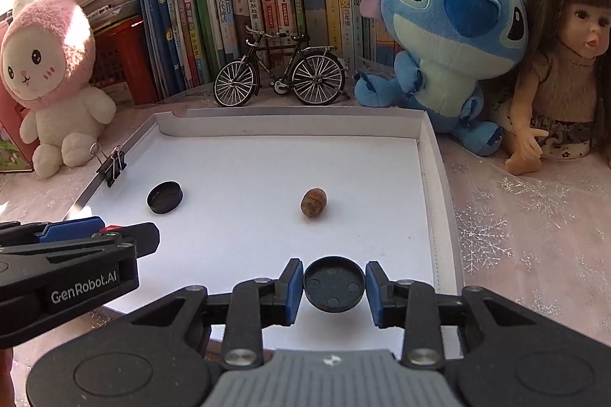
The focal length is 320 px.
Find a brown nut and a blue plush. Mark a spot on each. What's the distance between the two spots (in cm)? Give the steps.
Brown nut: at (314, 202), depth: about 22.6 cm
Blue plush: at (451, 37), depth: about 22.8 cm
Gap in the image plane: about 17.8 cm
Depth gap = 22.8 - 22.6 = 0.2 cm
Straight-line distance = sqrt(gap in the image plane^2 + depth gap^2) = sqrt(17.8^2 + 0.2^2) = 17.8 cm
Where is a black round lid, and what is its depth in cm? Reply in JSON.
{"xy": [334, 288], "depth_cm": 14.6}
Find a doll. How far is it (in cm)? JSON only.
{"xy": [577, 71], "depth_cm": 23.3}
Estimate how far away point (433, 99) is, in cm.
27.5
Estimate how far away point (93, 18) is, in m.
0.277
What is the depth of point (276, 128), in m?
0.309
